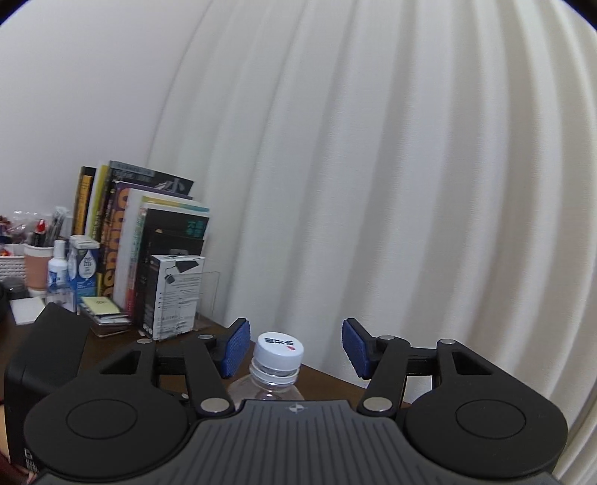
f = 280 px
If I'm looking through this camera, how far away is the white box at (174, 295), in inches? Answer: It's roughly 17.3 in from the lens.
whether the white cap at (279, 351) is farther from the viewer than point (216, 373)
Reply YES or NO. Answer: YES
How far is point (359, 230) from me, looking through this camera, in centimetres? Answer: Its depth is about 52.2 cm.
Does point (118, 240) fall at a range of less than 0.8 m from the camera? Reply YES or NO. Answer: YES
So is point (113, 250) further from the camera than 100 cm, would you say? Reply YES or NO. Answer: NO
